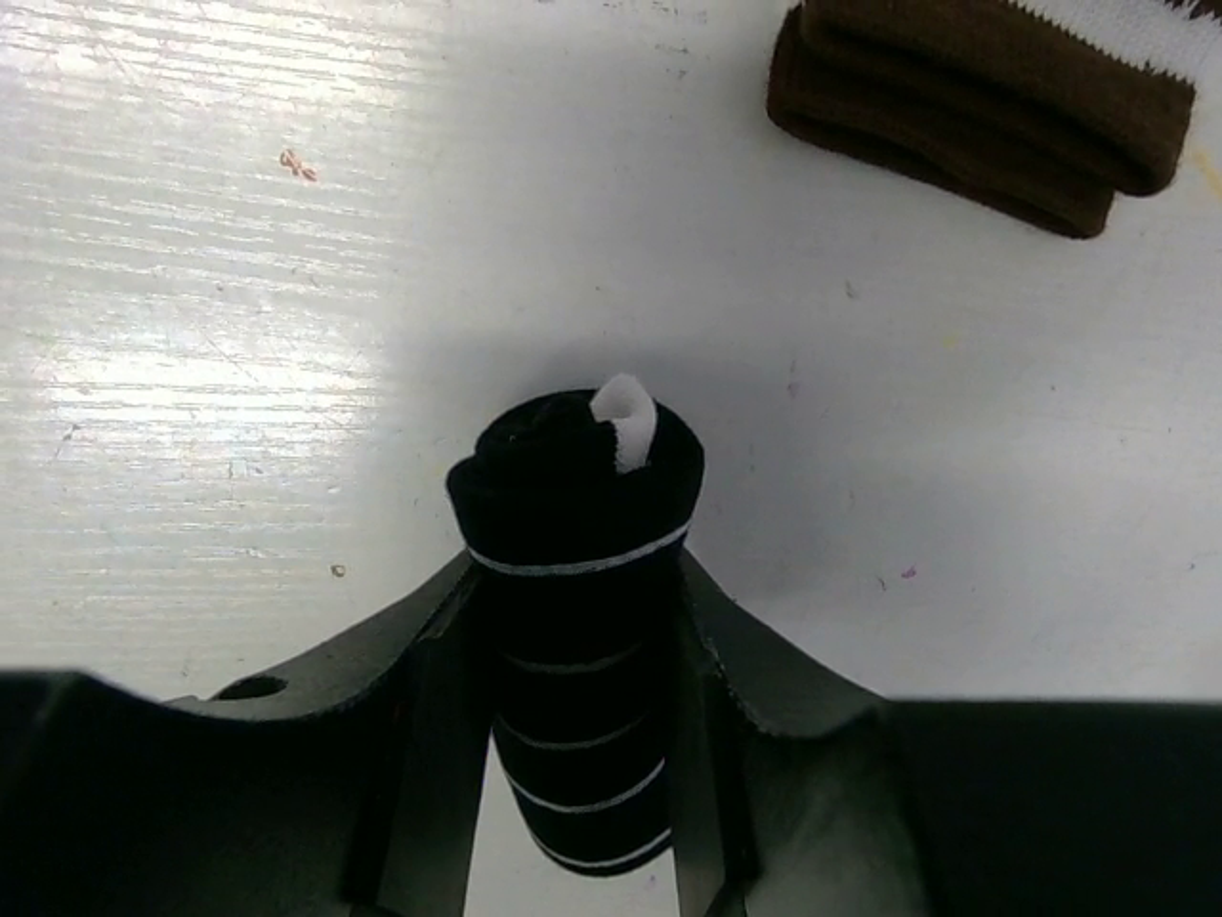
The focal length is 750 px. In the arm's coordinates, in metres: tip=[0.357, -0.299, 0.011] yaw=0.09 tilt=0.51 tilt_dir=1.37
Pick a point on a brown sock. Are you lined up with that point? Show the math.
Brown sock: pixel (990, 100)
Going straight down, the gripper lands at: (578, 552)
Gap right in the image ~ 0.067 m
Gap up in the image ~ 0.082 m
Image right, in the arm's axes = (cos(yaw), sin(yaw)) = (cos(0.09), sin(0.09)) = (0.996, 0.090)
Image up, in the arm's axes = (-sin(yaw), cos(yaw)) = (-0.090, 0.996)
Move = gap right * image right + gap up * image up = 0.067 * (0.996, 0.090) + 0.082 * (-0.090, 0.996) = (0.059, 0.088) m
New position = tip + move = (0.357, -0.299) + (0.059, 0.088) = (0.416, -0.211) m
Length of the move = sqrt(0.059**2 + 0.088**2) = 0.106 m
Lined up (within 0.02 m)? 0.106 >= 0.02, so no
